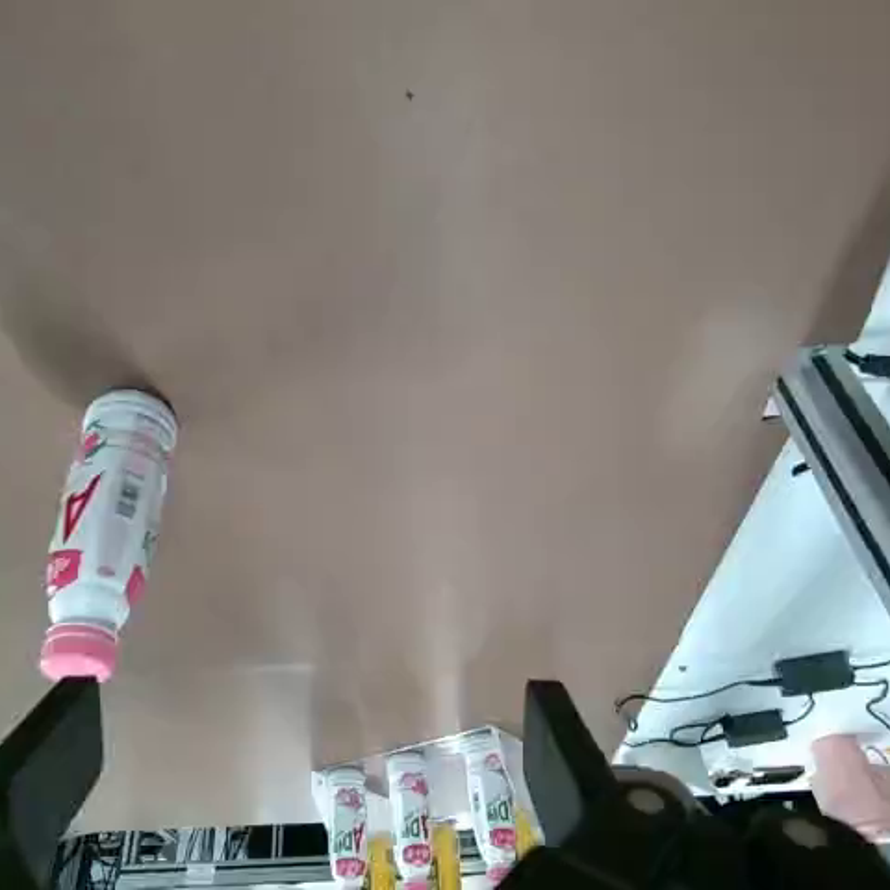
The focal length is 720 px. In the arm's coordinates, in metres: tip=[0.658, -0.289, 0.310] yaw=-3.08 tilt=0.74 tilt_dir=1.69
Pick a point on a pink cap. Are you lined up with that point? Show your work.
Pink cap: pixel (78, 649)
Going straight down, the gripper lands at: (312, 82)
Offset right in the image ~ -0.146 m
Offset up in the image ~ -0.223 m
Image right, in the arm's axes = (cos(yaw), sin(yaw)) = (cos(-3.08), sin(-3.08)) = (-0.998, -0.062)
Image up, in the arm's axes = (-sin(yaw), cos(yaw)) = (0.062, -0.998)
Move = offset right * image right + offset up * image up = -0.146 * (-0.998, -0.062) + (-0.223) * (0.062, -0.998) = (0.132, 0.232) m
Target = tip + move = (0.658, -0.289) + (0.132, 0.232) = (0.790, -0.057) m
Length of the move = sqrt(0.132**2 + 0.232**2) = 0.267 m
Lined up (within 0.02 m)? 0.267 >= 0.02, so no
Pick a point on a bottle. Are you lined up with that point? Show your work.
Bottle: pixel (112, 505)
Going straight down, the gripper lands at: (312, 82)
Offset right in the image ~ -0.139 m
Offset up in the image ~ -0.211 m
Image right, in the arm's axes = (cos(yaw), sin(yaw)) = (cos(-3.08), sin(-3.08)) = (-0.998, -0.062)
Image up, in the arm's axes = (-sin(yaw), cos(yaw)) = (0.062, -0.998)
Move = offset right * image right + offset up * image up = -0.139 * (-0.998, -0.062) + (-0.211) * (0.062, -0.998) = (0.126, 0.219) m
Target = tip + move = (0.658, -0.289) + (0.126, 0.219) = (0.784, -0.070) m
Length of the move = sqrt(0.126**2 + 0.219**2) = 0.253 m
Lined up (within 0.02 m)? 0.253 >= 0.02, so no
